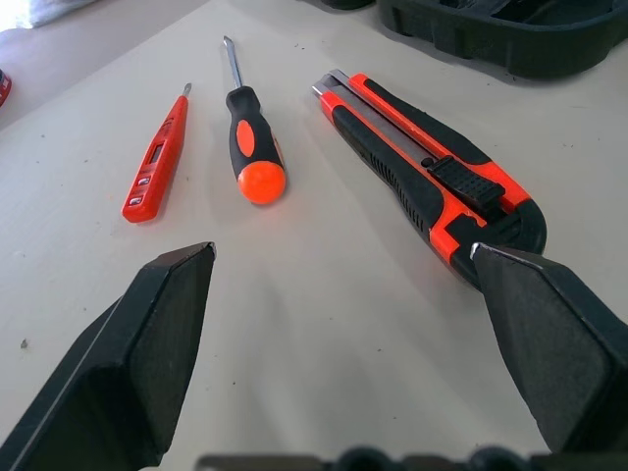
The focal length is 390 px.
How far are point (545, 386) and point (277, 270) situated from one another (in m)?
0.10

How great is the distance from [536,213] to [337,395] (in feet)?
0.29

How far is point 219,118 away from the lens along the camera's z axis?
0.23 m

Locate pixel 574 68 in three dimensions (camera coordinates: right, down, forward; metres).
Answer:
(0.114, -0.074, 0.166)

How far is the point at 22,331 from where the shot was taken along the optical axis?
0.17 metres

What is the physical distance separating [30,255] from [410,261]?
0.621ft

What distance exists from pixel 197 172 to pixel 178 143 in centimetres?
2.6

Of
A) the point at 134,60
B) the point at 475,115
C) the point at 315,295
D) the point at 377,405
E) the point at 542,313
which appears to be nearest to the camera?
the point at 542,313

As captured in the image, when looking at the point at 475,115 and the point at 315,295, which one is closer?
the point at 315,295

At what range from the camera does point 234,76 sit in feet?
0.82

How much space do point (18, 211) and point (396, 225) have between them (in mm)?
214

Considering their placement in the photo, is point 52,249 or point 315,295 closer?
point 315,295

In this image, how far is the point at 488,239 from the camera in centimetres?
12.7

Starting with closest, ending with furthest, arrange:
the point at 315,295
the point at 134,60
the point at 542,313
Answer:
the point at 542,313 → the point at 315,295 → the point at 134,60

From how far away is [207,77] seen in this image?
261 mm

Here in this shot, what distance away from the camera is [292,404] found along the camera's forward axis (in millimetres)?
123

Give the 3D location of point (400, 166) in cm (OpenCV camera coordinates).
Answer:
(3.5, -2.9, 15.6)

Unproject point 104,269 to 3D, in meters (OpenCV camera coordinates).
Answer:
(-0.097, 0.015, 0.180)

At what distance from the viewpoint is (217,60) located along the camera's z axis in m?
0.27

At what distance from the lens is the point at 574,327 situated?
0.213 ft

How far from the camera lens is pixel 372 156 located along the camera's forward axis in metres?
0.17

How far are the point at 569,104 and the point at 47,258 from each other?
25.9 centimetres

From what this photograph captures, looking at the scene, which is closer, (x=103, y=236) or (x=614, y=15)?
(x=614, y=15)
